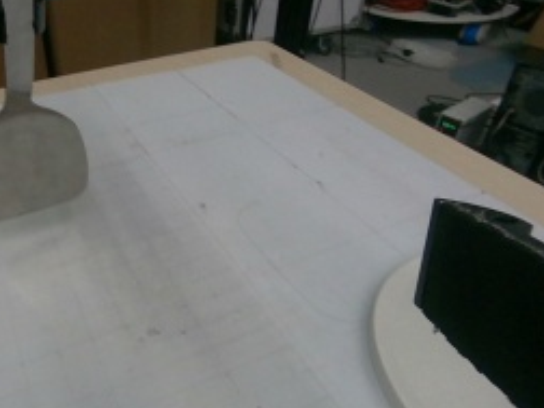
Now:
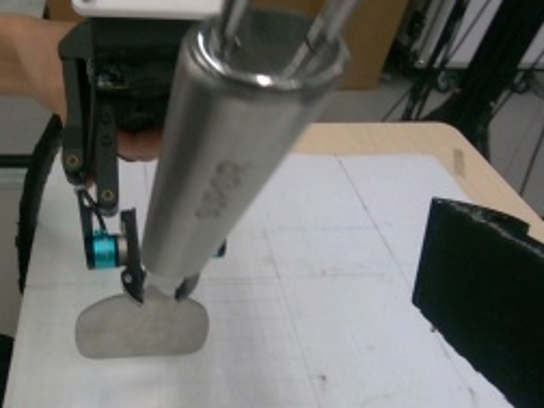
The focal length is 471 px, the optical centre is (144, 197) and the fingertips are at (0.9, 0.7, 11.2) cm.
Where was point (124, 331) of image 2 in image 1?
[10, 179]
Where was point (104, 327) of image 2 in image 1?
out of view
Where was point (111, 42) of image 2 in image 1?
out of view
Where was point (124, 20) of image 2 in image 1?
out of view
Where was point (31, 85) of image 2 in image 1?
out of view
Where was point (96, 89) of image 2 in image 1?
out of view
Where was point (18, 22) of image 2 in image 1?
out of view
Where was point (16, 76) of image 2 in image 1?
out of view
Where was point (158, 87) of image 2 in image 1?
out of view
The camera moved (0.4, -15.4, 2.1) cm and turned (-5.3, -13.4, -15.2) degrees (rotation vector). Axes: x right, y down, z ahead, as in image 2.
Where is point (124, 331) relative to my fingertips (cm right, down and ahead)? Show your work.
In image 1: (10, 179)
Lens distortion: small
With the camera's turn undone = (10, 179) rotated by (5.3, 13.4, 15.2) degrees = (136, 117)
Parallax in y = 117 - 331 = -214 px
Pixels from centre = 117 - 197 = -80 px
Depth = (focal length × move down - pixels from centre × move ahead) / parallax = (471 × (-15.4) - (-80) × 2.1) / (-214) = (-7253.4 - (-168)) / (-214) = -7085.4 / (-214) = 33.1 cm
Right of the camera = (x - centre x) × depth / focal length = (124 - 144) × 33.1 / 471 = -1.4 cm
Down from the camera = (y - centre y) × depth / focal length = (331 - 197) × 33.1 / 471 = 9.4 cm
From the fingertips = (right, down, depth) - fingertips = (-1.4, 9.4, 33.1) - (0.9, 0.7, 11.2) = (-2.3, 8.7, 21.9) cm
Between the fingers? no
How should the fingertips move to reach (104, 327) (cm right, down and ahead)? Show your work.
In image 1: out of view, so can't triangulate
Estimated depth ≈ 32.1 cm
Right of the camera = (x - centre x) × depth / focal length = (104 - 144) × 32.1 / 471 = -2.7 cm
Down from the camera = (y - centre y) × depth / focal length = (327 - 197) × 32.1 / 471 = 8.9 cm
From the fingertips = (right, down, depth) - fingertips = (-2.7, 8.9, 32.1) - (0.9, 0.7, 11.2) = (-3.6, 8.2, 20.9) cm
Between the fingers? no
